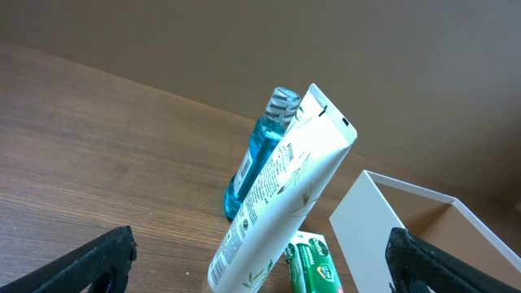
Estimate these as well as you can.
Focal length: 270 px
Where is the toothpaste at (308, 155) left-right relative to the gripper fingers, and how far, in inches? Right: 1.1 in
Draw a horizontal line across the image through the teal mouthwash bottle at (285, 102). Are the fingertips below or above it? Below
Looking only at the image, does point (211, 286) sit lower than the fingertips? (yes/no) Yes
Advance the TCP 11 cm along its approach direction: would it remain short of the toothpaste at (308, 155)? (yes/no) No
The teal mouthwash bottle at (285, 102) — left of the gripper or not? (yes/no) No
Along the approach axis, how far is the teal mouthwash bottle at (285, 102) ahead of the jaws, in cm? Roughly 20.6 cm
